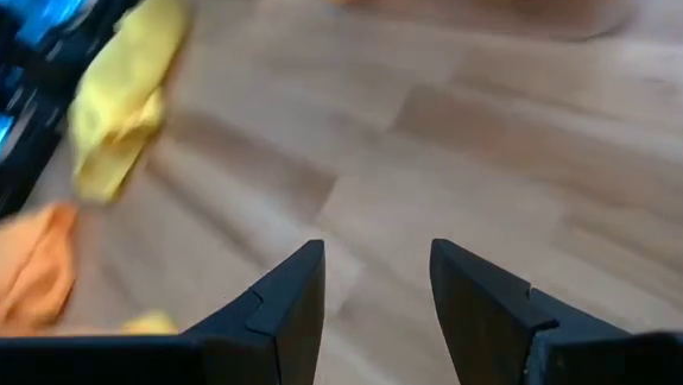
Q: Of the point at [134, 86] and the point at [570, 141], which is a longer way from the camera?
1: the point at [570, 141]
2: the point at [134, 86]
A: 2
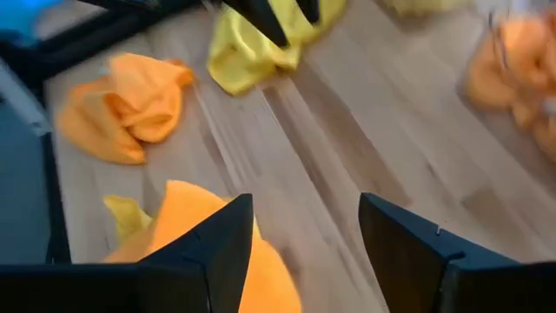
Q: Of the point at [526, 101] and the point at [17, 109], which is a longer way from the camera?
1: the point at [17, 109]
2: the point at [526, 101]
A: 1
